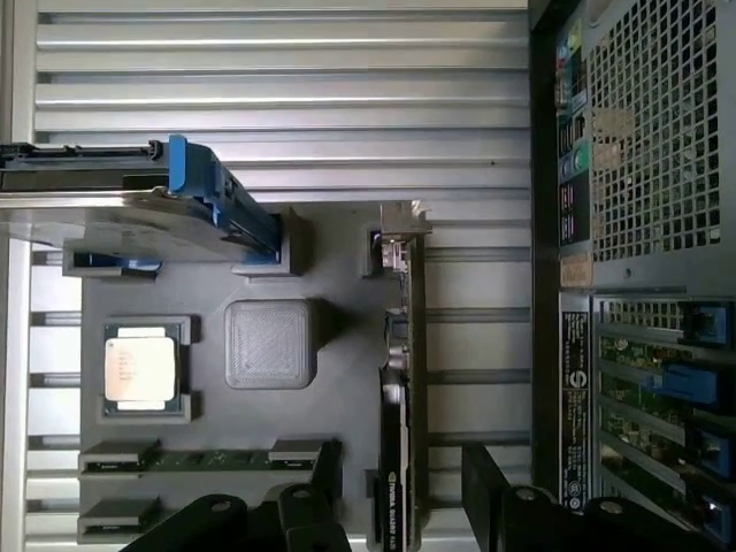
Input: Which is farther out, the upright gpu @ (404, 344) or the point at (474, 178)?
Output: The point at (474, 178)
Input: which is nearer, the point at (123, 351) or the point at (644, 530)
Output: The point at (644, 530)
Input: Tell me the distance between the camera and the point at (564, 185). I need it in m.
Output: 0.268 metres
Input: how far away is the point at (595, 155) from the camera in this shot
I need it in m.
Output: 0.232 metres
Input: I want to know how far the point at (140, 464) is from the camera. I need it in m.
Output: 0.261 metres
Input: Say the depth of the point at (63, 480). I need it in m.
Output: 0.287 metres
